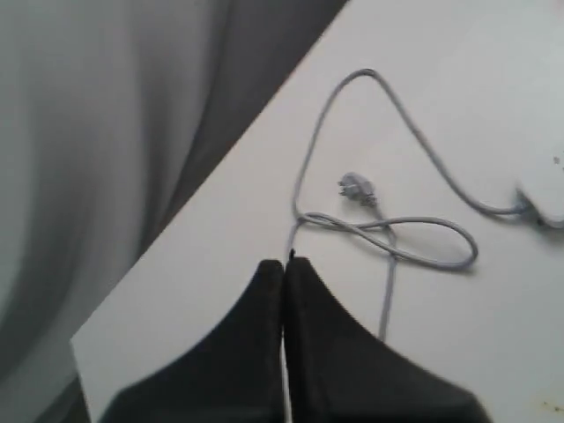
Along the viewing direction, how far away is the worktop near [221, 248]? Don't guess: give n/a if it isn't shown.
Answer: Approximately 698 mm.
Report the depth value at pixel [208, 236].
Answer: Roughly 725 mm.
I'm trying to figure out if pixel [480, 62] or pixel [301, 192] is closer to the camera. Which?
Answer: Pixel [480, 62], by the look of it.
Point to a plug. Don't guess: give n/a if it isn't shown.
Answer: [357, 187]
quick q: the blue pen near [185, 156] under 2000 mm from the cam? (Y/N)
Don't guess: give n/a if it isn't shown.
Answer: n/a
